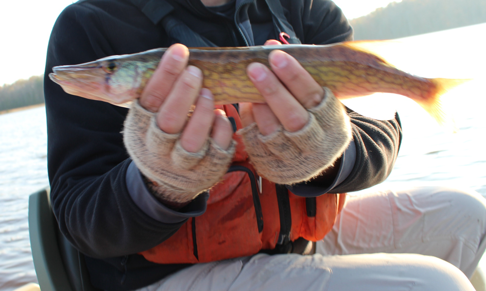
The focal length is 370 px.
Width across the pickerel fish near (235, 82), please. Reply in plain English. Answer: Close to 0.053 m.
Estimate the camera's range to the tan knit glove near (301, 144). Reply in plain English. Answer: Roughly 0.356 m.
Could you estimate how far the life jacket pocket near (218, 225) is from the camera? Reply in plain English. Answer: Around 0.413 m.
